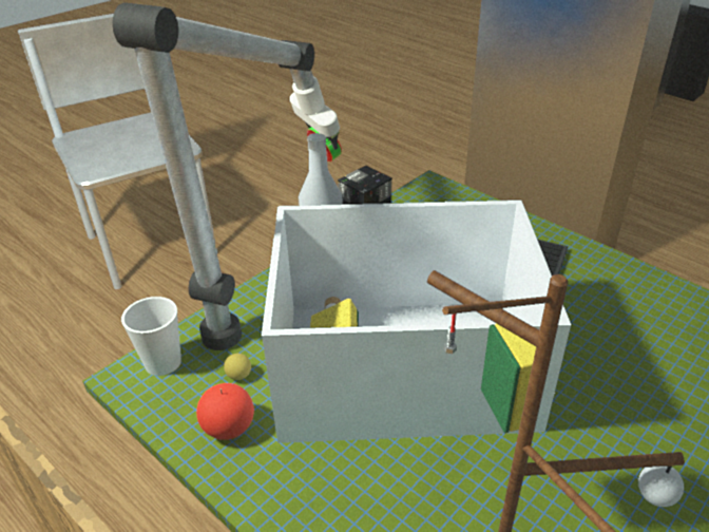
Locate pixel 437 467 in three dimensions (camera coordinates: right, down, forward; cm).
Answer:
(11.9, 28.8, 95.6)

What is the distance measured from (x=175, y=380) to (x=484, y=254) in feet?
1.829

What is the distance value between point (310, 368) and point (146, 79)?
1.390ft

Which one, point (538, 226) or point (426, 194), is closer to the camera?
point (538, 226)

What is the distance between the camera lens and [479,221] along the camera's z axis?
1.112m

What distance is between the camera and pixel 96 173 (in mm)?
2311

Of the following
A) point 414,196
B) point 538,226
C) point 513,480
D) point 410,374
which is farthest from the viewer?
point 414,196

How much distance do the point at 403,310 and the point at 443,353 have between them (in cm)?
32.9

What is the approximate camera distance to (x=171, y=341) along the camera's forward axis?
3.526ft

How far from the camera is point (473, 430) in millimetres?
992

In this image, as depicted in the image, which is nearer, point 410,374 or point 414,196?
point 410,374

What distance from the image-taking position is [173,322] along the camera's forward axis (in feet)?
3.478

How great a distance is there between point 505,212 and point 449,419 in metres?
0.355

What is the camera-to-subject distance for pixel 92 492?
1866mm

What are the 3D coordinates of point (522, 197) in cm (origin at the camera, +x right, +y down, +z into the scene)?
(63.5, -25.7, 250.5)

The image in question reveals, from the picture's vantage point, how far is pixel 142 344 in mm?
1055

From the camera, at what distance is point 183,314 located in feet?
7.974

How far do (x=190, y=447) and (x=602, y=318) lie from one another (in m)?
0.736

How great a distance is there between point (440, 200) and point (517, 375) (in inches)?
33.76

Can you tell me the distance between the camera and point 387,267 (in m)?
1.169

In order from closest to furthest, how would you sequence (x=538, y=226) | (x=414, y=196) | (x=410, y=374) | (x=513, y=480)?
(x=513, y=480)
(x=410, y=374)
(x=538, y=226)
(x=414, y=196)

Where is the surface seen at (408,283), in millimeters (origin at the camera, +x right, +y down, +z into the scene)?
(97, 31, 1192)

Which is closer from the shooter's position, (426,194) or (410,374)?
(410,374)
